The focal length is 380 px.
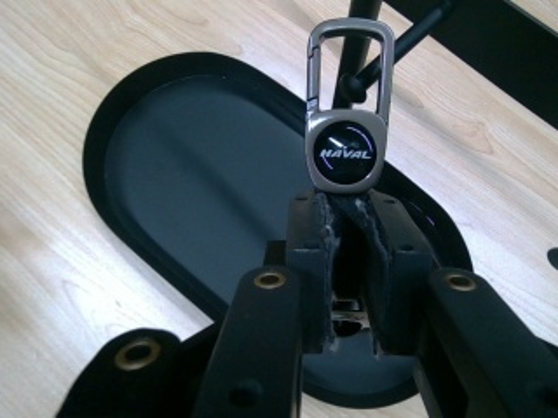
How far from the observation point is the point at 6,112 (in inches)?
12.42

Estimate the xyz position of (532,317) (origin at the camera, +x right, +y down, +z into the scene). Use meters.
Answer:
(0.186, 0.080, 0.261)

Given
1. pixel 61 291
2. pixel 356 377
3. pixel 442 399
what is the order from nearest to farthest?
pixel 442 399 → pixel 356 377 → pixel 61 291

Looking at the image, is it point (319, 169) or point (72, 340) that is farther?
point (72, 340)

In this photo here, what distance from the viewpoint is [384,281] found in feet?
0.247

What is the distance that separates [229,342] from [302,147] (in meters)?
0.247

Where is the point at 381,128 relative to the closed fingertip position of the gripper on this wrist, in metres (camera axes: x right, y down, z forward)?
(0.003, -0.023, -0.034)

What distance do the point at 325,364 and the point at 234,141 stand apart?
0.580 feet

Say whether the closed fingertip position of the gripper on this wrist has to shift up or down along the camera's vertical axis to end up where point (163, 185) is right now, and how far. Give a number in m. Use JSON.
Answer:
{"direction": "up", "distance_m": 0.024}

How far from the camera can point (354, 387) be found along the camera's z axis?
255 millimetres

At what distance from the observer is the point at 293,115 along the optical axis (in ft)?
0.962

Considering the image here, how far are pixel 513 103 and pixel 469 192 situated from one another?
89mm

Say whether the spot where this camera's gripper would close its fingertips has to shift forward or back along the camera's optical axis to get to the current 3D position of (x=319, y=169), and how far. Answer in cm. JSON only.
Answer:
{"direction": "back", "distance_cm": 3.0}

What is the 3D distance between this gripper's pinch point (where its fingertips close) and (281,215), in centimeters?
17.3

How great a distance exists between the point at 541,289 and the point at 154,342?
0.976 feet

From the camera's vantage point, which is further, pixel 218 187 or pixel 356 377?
pixel 218 187

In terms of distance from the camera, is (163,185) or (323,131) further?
(163,185)

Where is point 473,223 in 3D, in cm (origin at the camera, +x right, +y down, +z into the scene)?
(14.9, 1.1, 27.8)

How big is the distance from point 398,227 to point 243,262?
0.206 m

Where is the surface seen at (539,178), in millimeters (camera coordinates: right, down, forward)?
(208, -24, 284)

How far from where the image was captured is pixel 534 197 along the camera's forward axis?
0.281m

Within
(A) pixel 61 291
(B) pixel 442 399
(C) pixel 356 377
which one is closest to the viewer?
(B) pixel 442 399

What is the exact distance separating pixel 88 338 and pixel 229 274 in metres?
0.105

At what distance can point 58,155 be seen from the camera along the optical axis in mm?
305

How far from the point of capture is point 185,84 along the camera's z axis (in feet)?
1.015

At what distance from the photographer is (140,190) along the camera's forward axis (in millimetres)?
293

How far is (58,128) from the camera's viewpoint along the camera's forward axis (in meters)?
0.310
